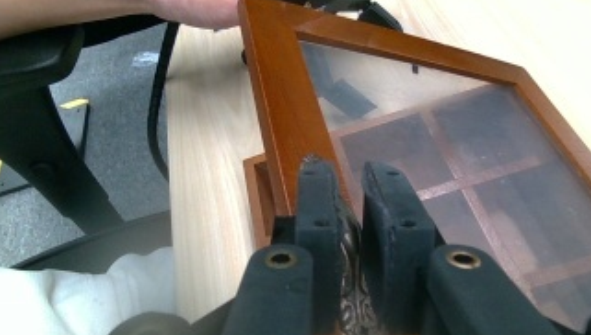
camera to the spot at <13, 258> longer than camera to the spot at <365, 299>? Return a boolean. true
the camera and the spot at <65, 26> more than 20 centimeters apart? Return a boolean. true
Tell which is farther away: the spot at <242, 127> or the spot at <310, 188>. the spot at <242, 127>
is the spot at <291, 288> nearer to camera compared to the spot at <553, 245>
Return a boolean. true
